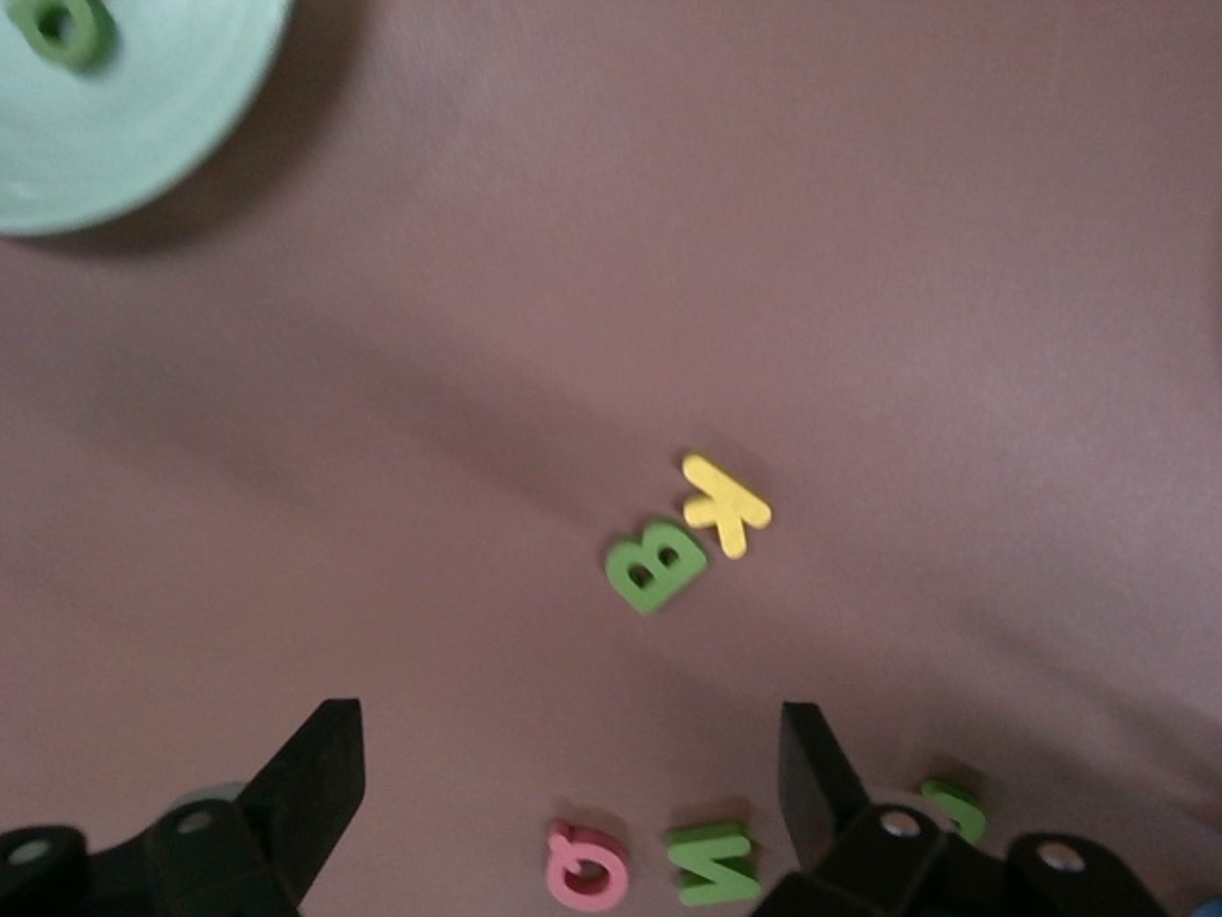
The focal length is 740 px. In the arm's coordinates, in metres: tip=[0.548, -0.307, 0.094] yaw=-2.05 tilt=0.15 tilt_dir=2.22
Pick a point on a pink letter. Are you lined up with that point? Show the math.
Pink letter: pixel (579, 849)
Going straight down, the gripper lands at: (606, 578)
Gap right in the picture ~ -0.012 m
Gap up in the picture ~ -0.110 m
Picture right, in the arm's axes = (cos(yaw), sin(yaw)) = (cos(-2.05), sin(-2.05)) = (-0.461, -0.887)
Picture up, in the arm's axes = (-sin(yaw), cos(yaw)) = (0.887, -0.461)
Move = gap right * picture right + gap up * picture up = -0.012 * (-0.461, -0.887) + (-0.110) * (0.887, -0.461) = (-0.092, 0.061) m
Goal = tip + move = (0.548, -0.307) + (-0.092, 0.061) = (0.456, -0.246) m
Distance to move = sqrt((-0.092)**2 + 0.061**2) = 0.110 m
Lined up (within 0.02 m)? 0.110 >= 0.02, so no
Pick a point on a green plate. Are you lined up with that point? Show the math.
Green plate: pixel (96, 142)
Going straight down, the gripper lands at: (606, 578)
Gap right in the picture ~ -0.155 m
Gap up in the picture ~ 0.147 m
Picture right, in the arm's axes = (cos(yaw), sin(yaw)) = (cos(-2.05), sin(-2.05)) = (-0.461, -0.887)
Picture up, in the arm's axes = (-sin(yaw), cos(yaw)) = (0.887, -0.461)
Move = gap right * picture right + gap up * picture up = -0.155 * (-0.461, -0.887) + 0.147 * (0.887, -0.461) = (0.202, 0.070) m
Goal = tip + move = (0.548, -0.307) + (0.202, 0.070) = (0.750, -0.237) m
Distance to move = sqrt(0.202**2 + 0.070**2) = 0.214 m
Lined up (within 0.02 m)? 0.214 >= 0.02, so no
